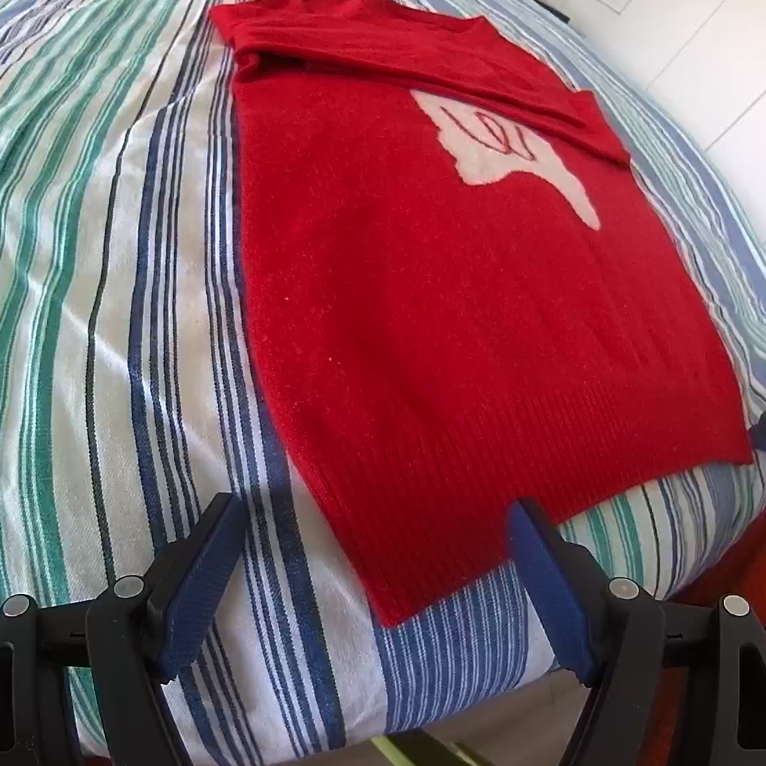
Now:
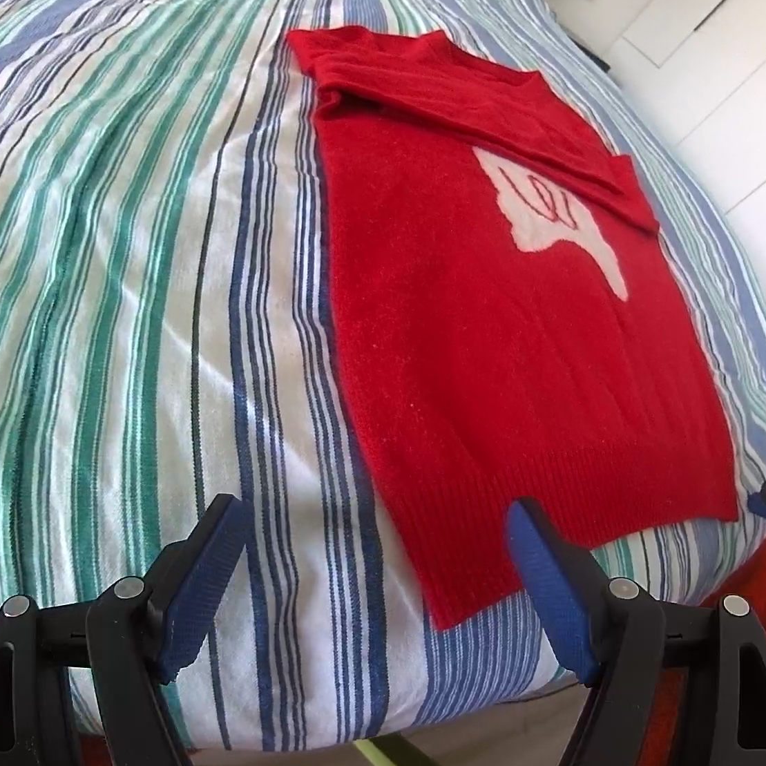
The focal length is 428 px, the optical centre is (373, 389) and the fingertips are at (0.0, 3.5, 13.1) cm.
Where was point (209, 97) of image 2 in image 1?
[122, 82]
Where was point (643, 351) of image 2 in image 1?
[624, 283]
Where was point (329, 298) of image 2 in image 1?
[241, 256]
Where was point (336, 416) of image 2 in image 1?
[245, 384]
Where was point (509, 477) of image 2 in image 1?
[464, 433]
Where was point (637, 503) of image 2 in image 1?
[634, 452]
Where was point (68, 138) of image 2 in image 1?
out of view
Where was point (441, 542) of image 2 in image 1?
[378, 520]
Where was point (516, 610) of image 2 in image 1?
[490, 595]
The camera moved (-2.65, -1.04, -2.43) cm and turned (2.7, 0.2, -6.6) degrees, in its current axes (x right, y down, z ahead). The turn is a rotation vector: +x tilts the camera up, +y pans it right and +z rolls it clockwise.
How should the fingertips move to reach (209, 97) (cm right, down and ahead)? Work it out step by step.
In image 1: (122, 82)
Lens distortion: too large to triangulate
Depth ≈ 19.8 cm
Right of the camera ≈ -9.8 cm
Down from the camera ≈ -17.5 cm
From the fingertips = (right, down, depth) - fingertips = (-9.8, -17.5, 19.8) - (0.0, 3.5, 13.1) = (-9.8, -21.0, 6.7) cm
Would closing now pinch that exact spot? no
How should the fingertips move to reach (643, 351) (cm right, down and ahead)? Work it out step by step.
In image 1: (624, 283)
Lens distortion: too large to triangulate
Depth ≈ 25.0 cm
Right of the camera ≈ 18.5 cm
Down from the camera ≈ -2.7 cm
From the fingertips = (right, down, depth) - fingertips = (18.5, -2.7, 25.0) - (0.0, 3.5, 13.1) = (18.5, -6.2, 11.9) cm
Would closing now pinch that exact spot? no
